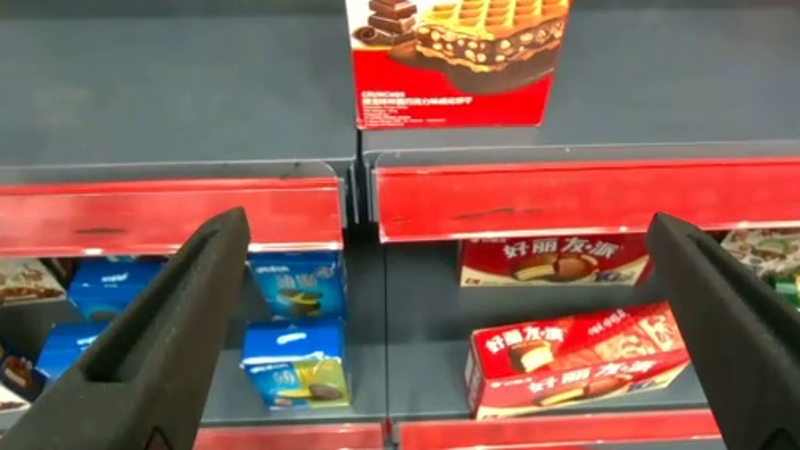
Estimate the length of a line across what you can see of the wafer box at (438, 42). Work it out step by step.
Physical size ≈ 9.8 cm
Endpoints: (352, 42), (560, 42)
Size in the image = 560 - 352 = 208 px
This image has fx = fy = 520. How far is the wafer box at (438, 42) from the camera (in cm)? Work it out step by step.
Distance from the camera = focal length * physical size / size in the image = 520 * 9.8 / 208 = 24.5 cm
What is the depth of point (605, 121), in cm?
29.0
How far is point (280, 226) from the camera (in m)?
0.29
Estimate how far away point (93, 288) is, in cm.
53.6
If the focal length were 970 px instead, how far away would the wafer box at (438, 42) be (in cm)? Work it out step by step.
Distance from the camera = focal length * physical size / size in the image = 970 * 9.8 / 208 = 45.7 cm
